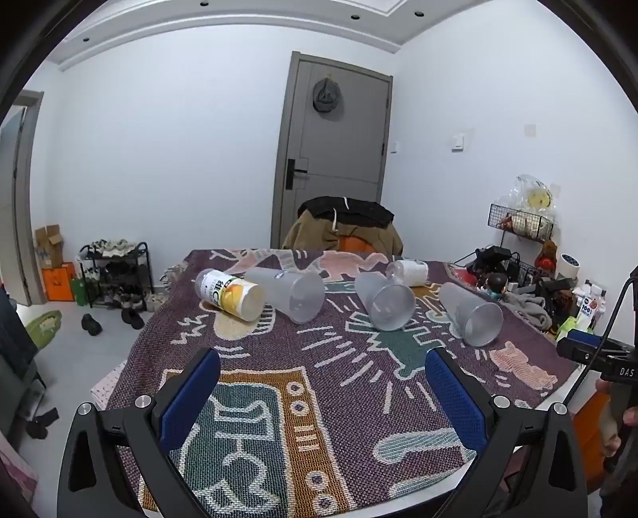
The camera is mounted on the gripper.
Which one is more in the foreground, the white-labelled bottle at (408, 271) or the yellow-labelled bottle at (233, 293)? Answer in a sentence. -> It's the yellow-labelled bottle.
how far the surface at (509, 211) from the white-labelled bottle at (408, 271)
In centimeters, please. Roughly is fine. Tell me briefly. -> ~62 cm
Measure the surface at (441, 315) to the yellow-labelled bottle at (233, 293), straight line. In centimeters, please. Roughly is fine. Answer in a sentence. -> It comes to 42 cm.
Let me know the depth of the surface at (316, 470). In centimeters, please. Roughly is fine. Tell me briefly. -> Looks like 17 cm.
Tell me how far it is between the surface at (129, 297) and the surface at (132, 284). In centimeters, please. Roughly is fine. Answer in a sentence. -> The distance is about 10 cm.
